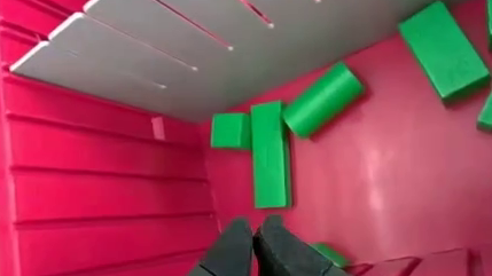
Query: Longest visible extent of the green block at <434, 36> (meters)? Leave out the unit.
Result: 0.063
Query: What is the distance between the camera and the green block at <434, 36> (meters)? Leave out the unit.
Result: 0.242
